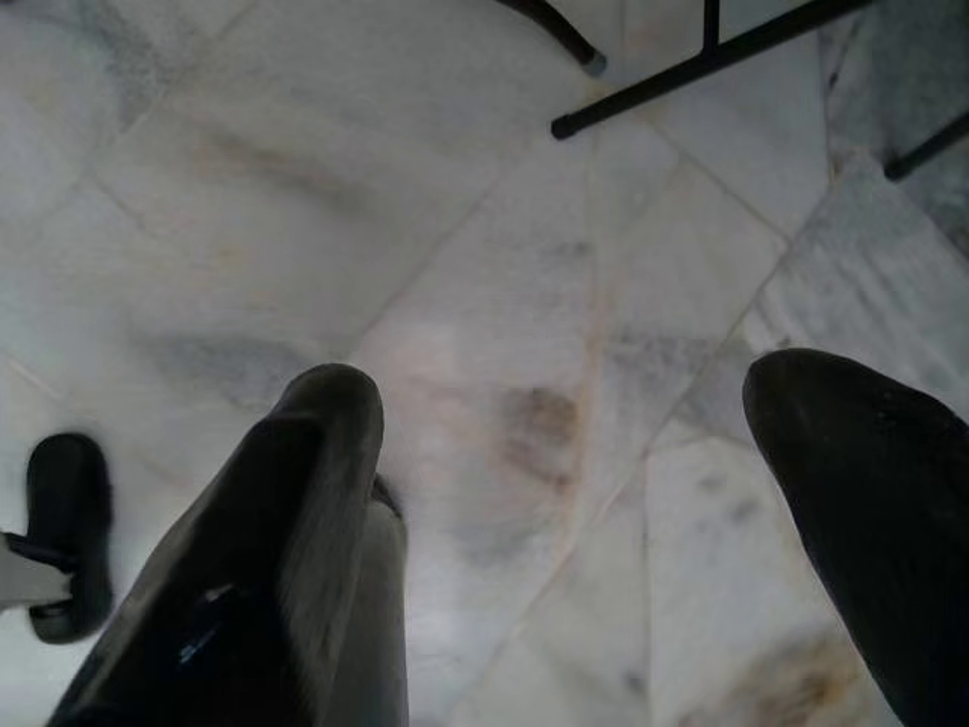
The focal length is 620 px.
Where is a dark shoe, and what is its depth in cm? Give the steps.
Location: (70, 530)
Opposite edges: (68, 433), (68, 642)
Size in pixels = 642 − 433 = 209 px
Real size ≈ 19.1 cm
Distance from the camera = focal length × real size ÷ size in pixels = 620 × 19.1 ÷ 209 = 56.7 cm
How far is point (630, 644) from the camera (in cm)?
67.5
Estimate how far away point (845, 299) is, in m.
0.742
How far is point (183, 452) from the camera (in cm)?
61.3
